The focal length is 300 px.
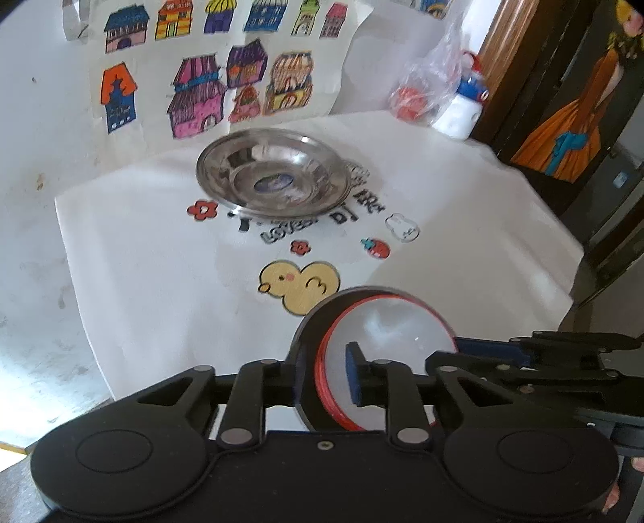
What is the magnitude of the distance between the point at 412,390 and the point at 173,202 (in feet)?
0.942

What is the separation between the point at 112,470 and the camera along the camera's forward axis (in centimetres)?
3.9

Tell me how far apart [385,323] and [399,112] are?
496 millimetres

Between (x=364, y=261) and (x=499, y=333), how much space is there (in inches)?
6.52

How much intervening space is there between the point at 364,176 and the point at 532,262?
0.895ft

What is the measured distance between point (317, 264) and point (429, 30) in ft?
1.807

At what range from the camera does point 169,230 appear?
0.255m

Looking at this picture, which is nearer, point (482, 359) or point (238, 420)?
point (238, 420)

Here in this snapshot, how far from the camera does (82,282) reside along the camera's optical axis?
0.202 m

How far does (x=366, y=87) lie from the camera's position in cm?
46.6

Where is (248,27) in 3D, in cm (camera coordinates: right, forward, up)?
(-9.0, 25.5, 29.4)

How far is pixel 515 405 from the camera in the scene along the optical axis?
0.063m

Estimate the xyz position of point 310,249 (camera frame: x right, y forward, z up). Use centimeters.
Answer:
(-1.4, 28.2, 2.7)

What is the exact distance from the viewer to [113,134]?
24.9cm

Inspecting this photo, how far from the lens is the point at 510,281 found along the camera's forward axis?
1.079 ft

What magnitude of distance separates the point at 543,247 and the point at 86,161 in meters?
0.659

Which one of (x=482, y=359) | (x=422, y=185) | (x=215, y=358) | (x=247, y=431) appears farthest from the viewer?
(x=422, y=185)

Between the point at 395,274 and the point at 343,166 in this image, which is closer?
the point at 395,274

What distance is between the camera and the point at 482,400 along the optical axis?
0.076 m

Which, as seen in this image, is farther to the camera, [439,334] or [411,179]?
[411,179]

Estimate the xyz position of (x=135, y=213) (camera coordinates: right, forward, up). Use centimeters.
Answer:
(-19.1, 25.5, 6.4)

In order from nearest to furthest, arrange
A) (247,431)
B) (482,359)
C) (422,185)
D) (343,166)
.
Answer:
(247,431), (482,359), (343,166), (422,185)

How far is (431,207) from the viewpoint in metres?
0.373
